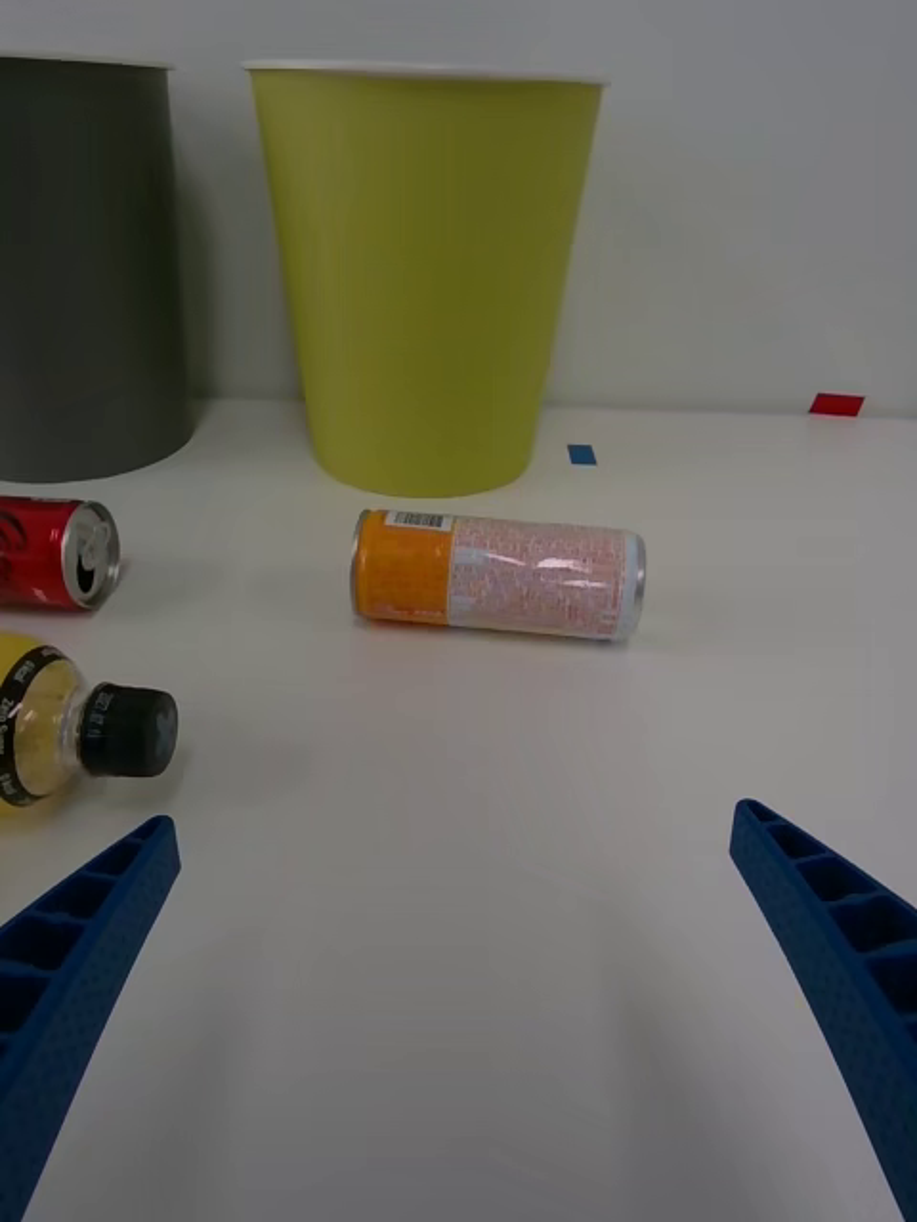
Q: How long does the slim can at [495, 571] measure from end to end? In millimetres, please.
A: 131 millimeters
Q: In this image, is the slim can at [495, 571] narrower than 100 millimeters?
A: yes
